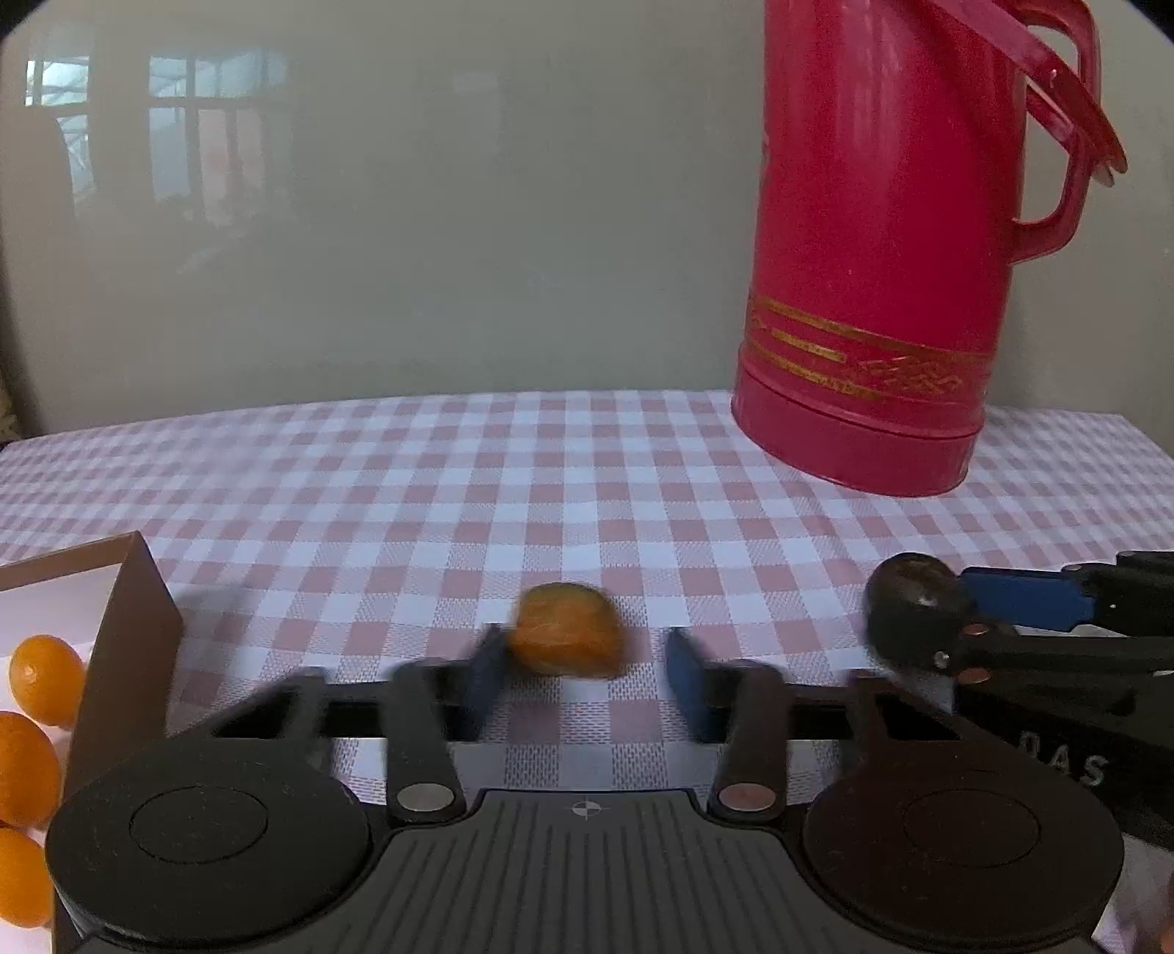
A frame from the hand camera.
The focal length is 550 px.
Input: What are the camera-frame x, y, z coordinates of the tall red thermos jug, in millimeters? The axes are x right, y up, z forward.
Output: (130, 114, 188)
